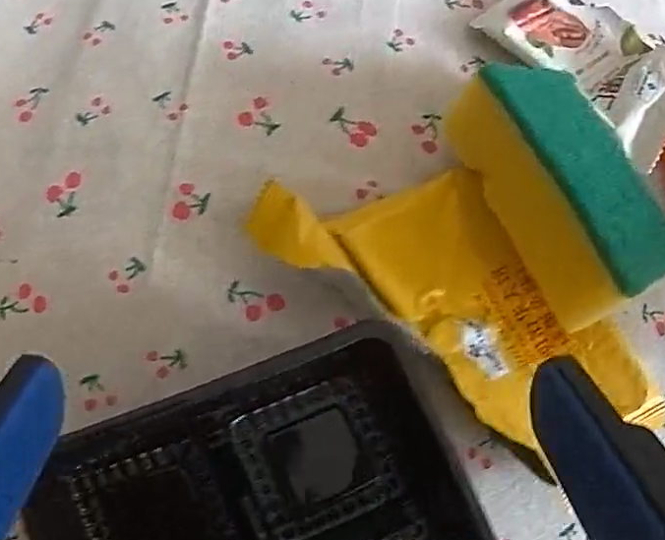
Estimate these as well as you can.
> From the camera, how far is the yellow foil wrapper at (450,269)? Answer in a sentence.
I'd estimate 19.8 centimeters.
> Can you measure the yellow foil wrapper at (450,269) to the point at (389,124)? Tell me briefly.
About 6.3 centimeters apart.
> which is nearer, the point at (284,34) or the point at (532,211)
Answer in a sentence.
The point at (532,211) is closer.
